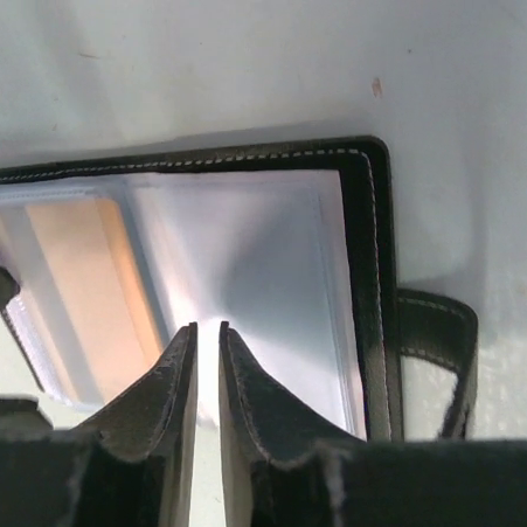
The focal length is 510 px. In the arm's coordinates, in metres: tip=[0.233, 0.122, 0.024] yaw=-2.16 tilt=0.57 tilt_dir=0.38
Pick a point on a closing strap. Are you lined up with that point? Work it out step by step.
Closing strap: at (439, 326)
Spot straight below the gripper: (229, 311)
Error right in the picture: about 0.060 m
Error up in the picture: about 0.017 m, after correcting for the viewing angle (in raw pixels, the point is below the landing spot)
Picture right, in the arm's axes = (cos(yaw), sin(yaw)) = (cos(-2.16), sin(-2.16)) = (-0.556, -0.831)
Picture up, in the arm's axes = (-sin(yaw), cos(yaw)) = (0.831, -0.556)
Move = error right * picture right + error up * picture up = 0.060 * (-0.556, -0.831) + 0.017 * (0.831, -0.556) = (-0.019, -0.059) m
Target = tip + move = (0.233, 0.122) + (-0.019, -0.059) = (0.214, 0.063) m
Distance to move = sqrt((-0.019)^2 + (-0.059)^2) = 0.062 m
Lined up (within 0.02 m)? 0.062 >= 0.02, so no
